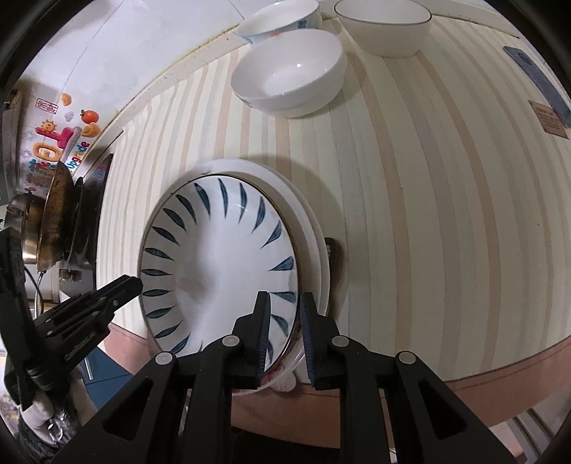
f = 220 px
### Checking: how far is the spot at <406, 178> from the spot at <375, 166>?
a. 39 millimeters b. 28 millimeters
b

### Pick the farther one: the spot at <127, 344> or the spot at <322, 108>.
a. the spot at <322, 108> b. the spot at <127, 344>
b

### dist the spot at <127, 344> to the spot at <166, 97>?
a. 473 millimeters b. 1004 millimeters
a

